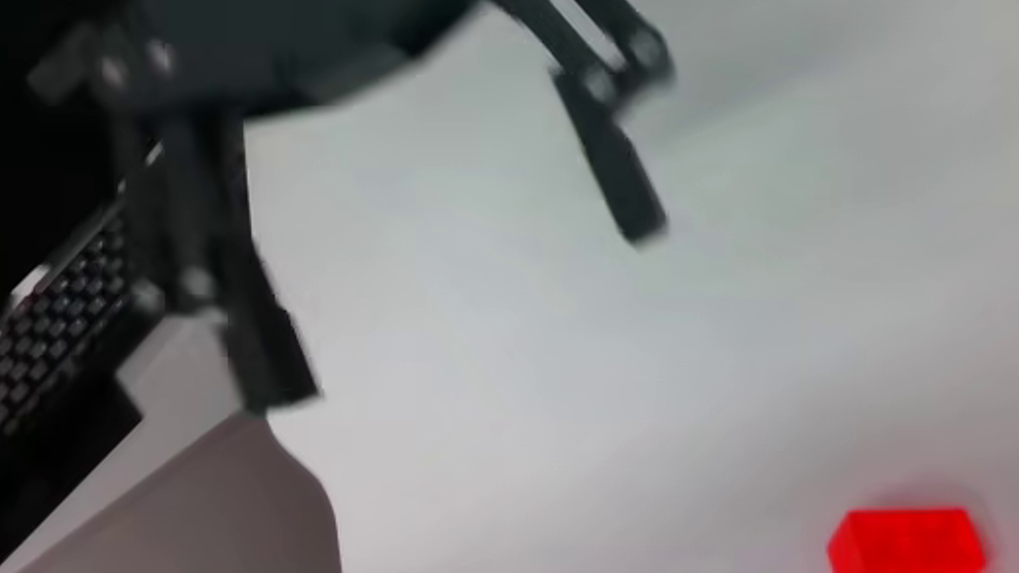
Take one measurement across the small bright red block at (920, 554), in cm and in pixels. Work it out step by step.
Real size: about 3.9 cm
Edge pixels: (829, 557), (984, 553)
Apparent size = sqrt((984 - 829)^2 + (557 - 553)^2) = 155 px
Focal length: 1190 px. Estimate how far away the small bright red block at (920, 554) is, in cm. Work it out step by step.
Depth = focal length * real size / apparent size = 1190 * 3.9 / 155 = 29.9 cm
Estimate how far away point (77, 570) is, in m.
0.740
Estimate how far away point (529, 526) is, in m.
0.363
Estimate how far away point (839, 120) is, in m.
0.402
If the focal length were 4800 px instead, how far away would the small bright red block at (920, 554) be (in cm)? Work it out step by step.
Depth = focal length * real size / apparent size = 4800 * 3.9 / 155 = 120.8 cm
